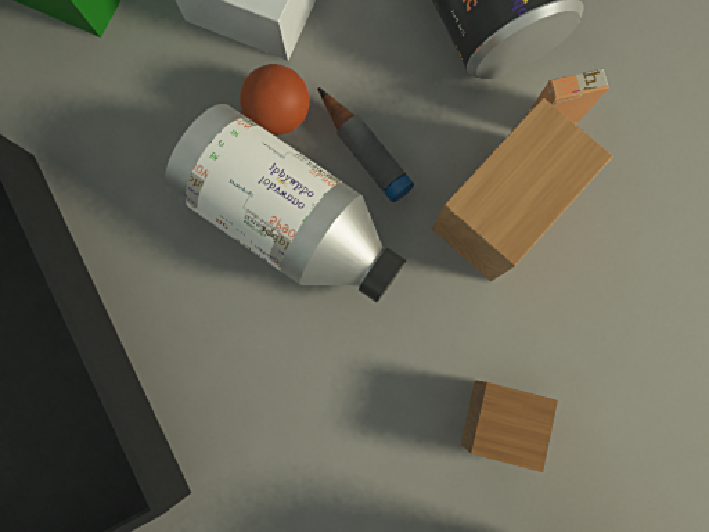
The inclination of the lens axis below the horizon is 81 degrees.
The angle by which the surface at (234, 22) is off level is 90 degrees.
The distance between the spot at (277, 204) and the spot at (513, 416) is 6.7 inches.
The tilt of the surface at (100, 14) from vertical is 0 degrees.
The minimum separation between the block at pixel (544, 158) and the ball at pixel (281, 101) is 4.0 inches.
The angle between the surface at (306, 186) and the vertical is 65 degrees.
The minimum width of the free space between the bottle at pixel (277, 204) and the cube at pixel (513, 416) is 2.9 inches.
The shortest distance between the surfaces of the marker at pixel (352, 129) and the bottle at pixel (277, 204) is 0.8 inches.
